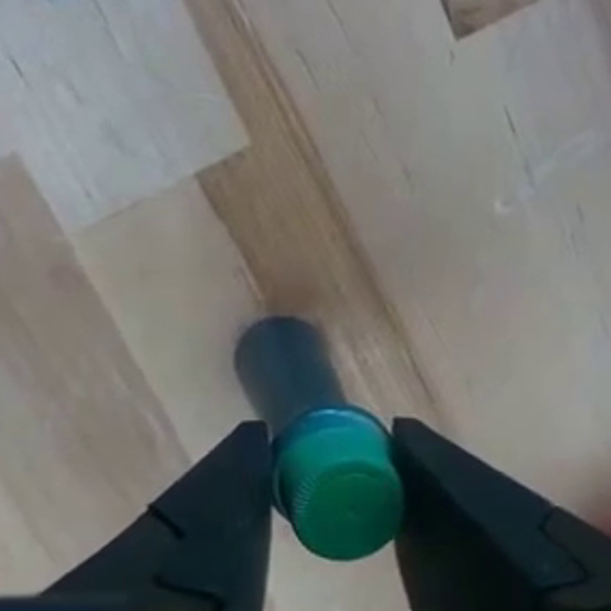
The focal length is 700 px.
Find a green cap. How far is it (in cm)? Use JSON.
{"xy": [339, 494], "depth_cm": 9.1}
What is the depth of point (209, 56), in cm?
13.5
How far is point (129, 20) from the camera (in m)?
0.134
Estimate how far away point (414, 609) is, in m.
0.095
